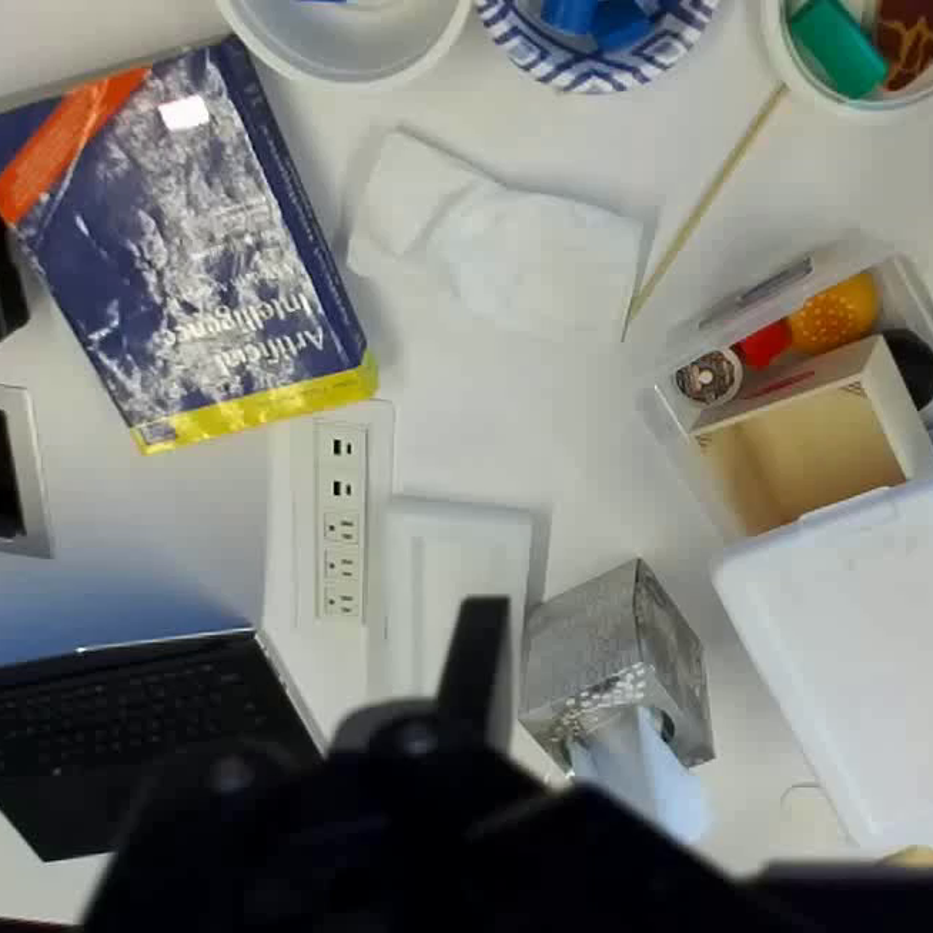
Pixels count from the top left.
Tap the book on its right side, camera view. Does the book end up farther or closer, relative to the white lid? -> Farther.
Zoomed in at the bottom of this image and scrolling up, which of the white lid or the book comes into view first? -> The white lid.
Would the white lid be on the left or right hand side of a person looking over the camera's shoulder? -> Right.
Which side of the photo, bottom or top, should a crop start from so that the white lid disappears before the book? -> Bottom.
